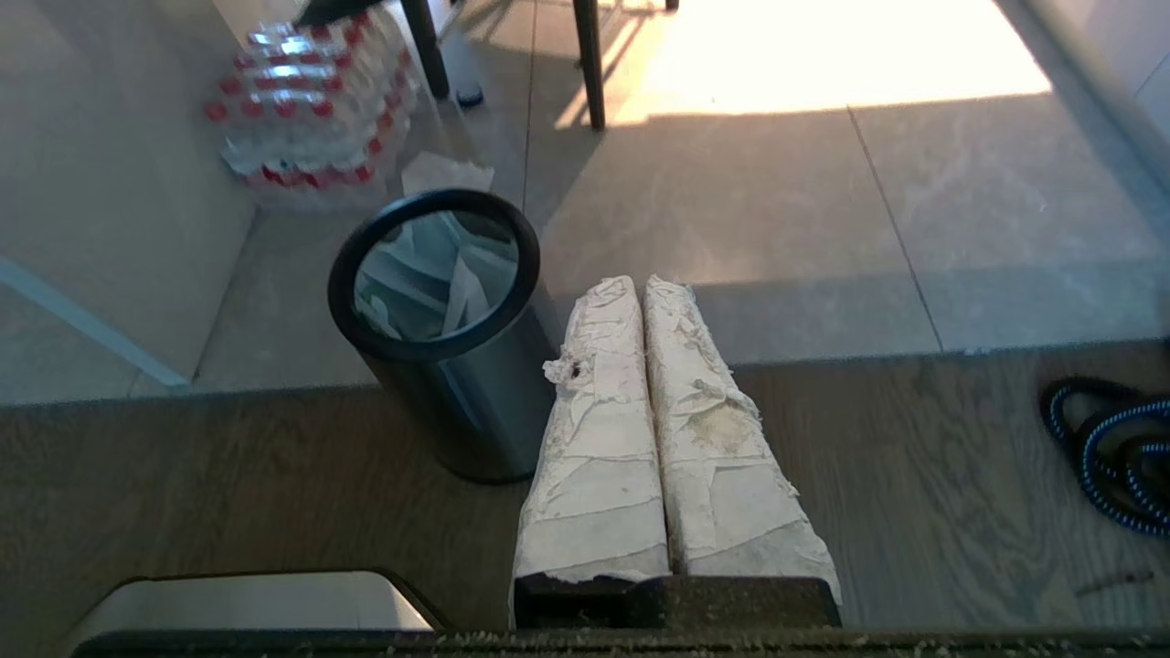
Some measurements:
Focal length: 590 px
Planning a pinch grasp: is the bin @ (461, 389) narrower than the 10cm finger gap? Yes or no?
No.
